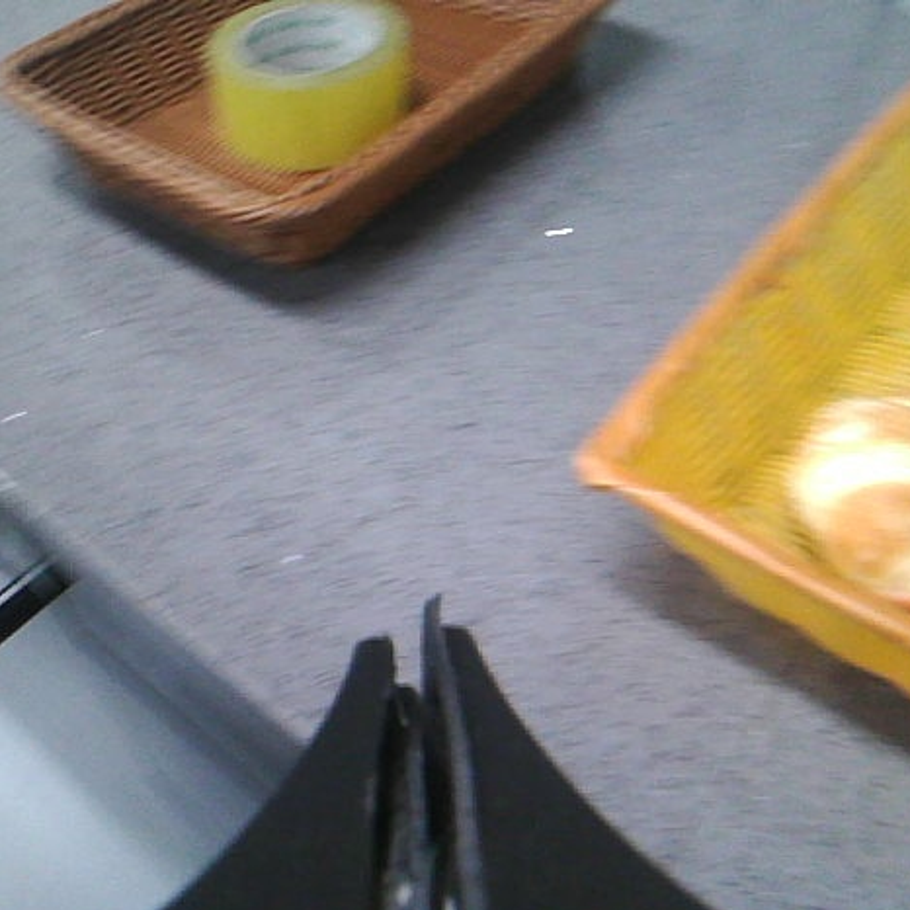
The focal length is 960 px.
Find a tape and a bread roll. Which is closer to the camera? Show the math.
Tape: pixel (289, 86), depth: about 50.6 cm
Bread roll: pixel (897, 477), depth: about 31.6 cm
Depths: 31.6 < 50.6
Closer: bread roll
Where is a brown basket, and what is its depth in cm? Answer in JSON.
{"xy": [112, 82], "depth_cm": 58.1}
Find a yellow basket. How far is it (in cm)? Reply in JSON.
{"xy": [887, 284], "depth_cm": 44.8}
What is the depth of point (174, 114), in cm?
60.0
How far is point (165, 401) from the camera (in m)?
0.449
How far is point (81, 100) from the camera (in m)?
0.569
